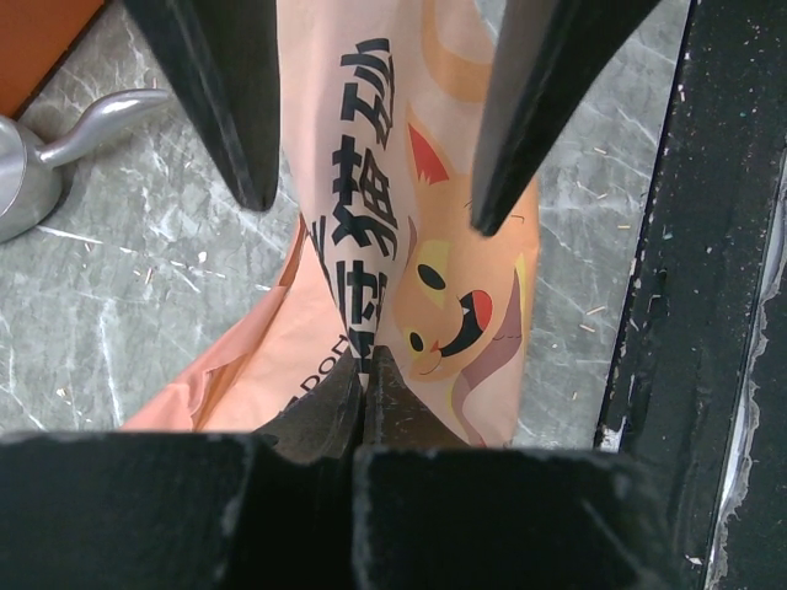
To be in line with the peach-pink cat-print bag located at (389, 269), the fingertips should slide 0.5 centimeters to the right.
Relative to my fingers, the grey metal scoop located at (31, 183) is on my left.
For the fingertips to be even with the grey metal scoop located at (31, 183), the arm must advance 16.2 centimeters.
